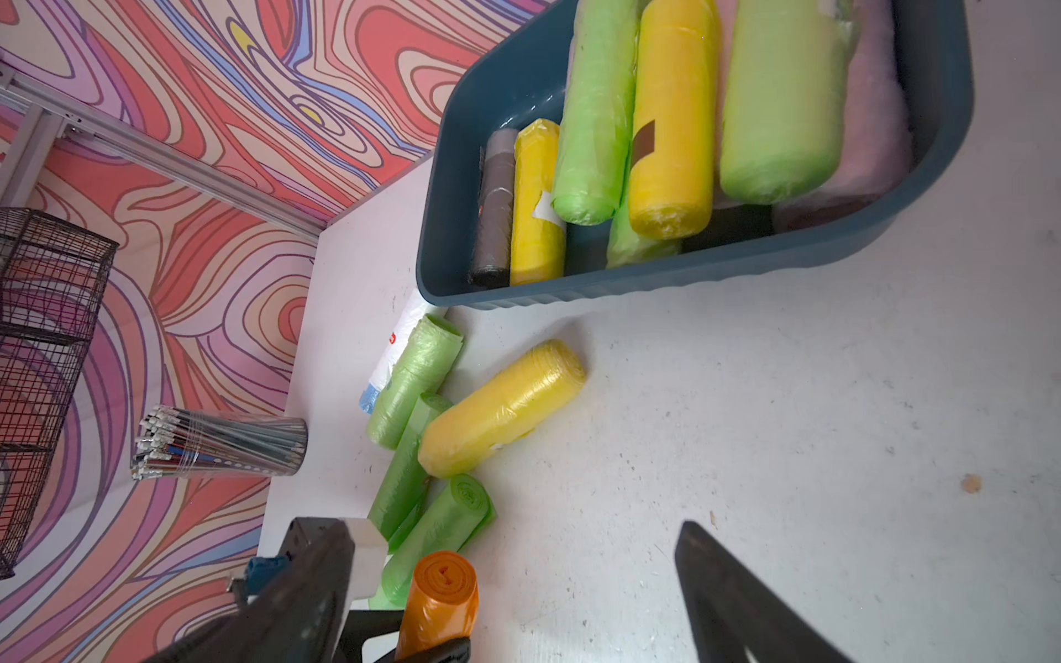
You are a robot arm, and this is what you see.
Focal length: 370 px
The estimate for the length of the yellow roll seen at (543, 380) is 16.4 cm.
